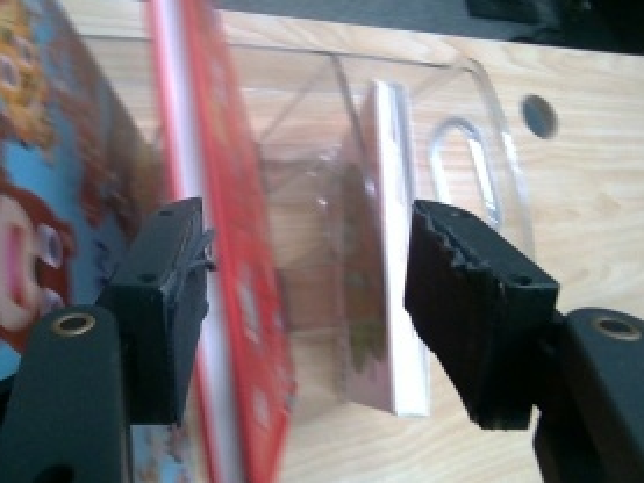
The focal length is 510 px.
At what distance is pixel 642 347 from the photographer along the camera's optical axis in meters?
0.07

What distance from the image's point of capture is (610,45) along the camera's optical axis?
1.53 metres

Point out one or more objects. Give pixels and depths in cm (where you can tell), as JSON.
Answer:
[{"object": "holder", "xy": [463, 103], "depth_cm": 31.0}, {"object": "white book", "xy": [394, 242], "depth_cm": 26.3}, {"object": "red book", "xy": [231, 221]}]

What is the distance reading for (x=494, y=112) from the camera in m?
0.30

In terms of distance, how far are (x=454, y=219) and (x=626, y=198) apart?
57.7 cm

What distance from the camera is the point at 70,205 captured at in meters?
0.15

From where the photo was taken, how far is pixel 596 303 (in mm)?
531

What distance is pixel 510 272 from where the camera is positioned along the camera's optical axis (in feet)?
0.27

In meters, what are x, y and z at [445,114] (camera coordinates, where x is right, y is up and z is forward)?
(0.076, 0.079, 0.324)

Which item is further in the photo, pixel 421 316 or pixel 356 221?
pixel 356 221

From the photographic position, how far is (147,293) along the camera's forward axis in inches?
2.77

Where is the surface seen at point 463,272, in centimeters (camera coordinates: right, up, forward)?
(2.3, -0.5, 8.8)

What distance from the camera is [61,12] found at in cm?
17.5

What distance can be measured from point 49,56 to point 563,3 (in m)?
1.96

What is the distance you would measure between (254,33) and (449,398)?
0.34m

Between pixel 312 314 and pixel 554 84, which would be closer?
pixel 312 314

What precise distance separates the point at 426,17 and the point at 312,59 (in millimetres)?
1409

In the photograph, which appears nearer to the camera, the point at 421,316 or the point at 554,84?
the point at 421,316
